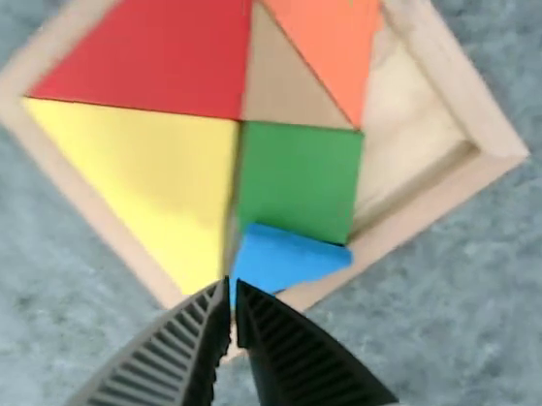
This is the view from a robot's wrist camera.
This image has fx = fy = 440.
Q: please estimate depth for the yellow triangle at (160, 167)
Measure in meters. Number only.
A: 0.144
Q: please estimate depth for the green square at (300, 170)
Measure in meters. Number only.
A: 0.139
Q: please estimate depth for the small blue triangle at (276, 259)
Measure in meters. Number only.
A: 0.143
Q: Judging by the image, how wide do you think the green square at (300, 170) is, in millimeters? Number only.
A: 37
